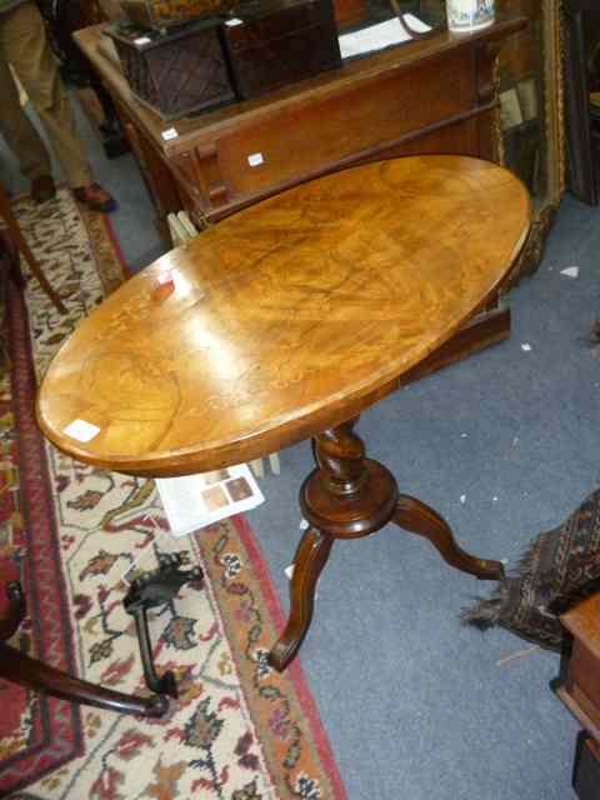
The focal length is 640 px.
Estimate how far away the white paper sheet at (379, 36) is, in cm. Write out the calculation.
Edge pixels: (340, 55), (430, 26)
True size ~ 25.5 cm
Apparent size = sqrt((430 - 340)**2 + (55 - 26)**2) = 95 px
Depth = focal length * true size / apparent size = 640 * 25.5 / 95 = 171.8 cm
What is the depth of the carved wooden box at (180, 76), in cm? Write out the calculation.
Edge pixels: (125, 77), (225, 55)
True size ~ 24.2 cm
Apparent size = sqrt((225 - 125)**2 + (77 - 55)**2) = 102 px
Depth = focal length * true size / apparent size = 640 * 24.2 / 102 = 151.8 cm
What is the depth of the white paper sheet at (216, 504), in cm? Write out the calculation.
Edge pixels: (163, 510), (255, 479)
True size ~ 30.5 cm
Apparent size = sqrt((255 - 163)**2 + (510 - 479)**2) = 97 px
Depth = focal length * true size / apparent size = 640 * 30.5 / 97 = 201.2 cm
